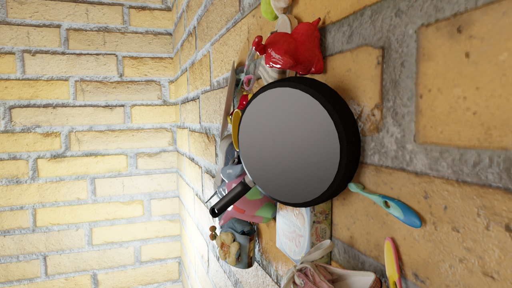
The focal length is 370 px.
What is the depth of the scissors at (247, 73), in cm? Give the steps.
Edges: (253, 47), (234, 99)
Physical size parallel to the image plane ≈ 13.9 cm
Size in pixels = √((253 - 234)² + (99 - 47)²) = 55 px
Depth = focal length × physical size / size in pixels = 370 × 13.9 / 55 = 93.5 cm
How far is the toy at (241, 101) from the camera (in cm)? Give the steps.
Edges: (249, 93), (228, 123)
Physical size parallel to the image plane ≈ 9.3 cm
Size in pixels = √((249 - 228)² + (123 - 93)²) = 37 px
Depth = focal length × physical size / size in pixels = 370 × 9.3 / 37 = 93.0 cm
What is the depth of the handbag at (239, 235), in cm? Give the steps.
Edges: (236, 218), (236, 268)
Physical size parallel to the image plane ≈ 13.8 cm
Size in pixels = 268 - 218 = 50 px
Depth = focal length × physical size / size in pixels = 370 × 13.8 / 50 = 102.1 cm
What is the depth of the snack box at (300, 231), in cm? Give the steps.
Edges: (295, 207), (295, 263)
Physical size parallel to the image plane ≈ 10.1 cm
Size in pixels = 263 - 207 = 56 px
Depth = focal length × physical size / size in pixels = 370 × 10.1 / 56 = 66.7 cm
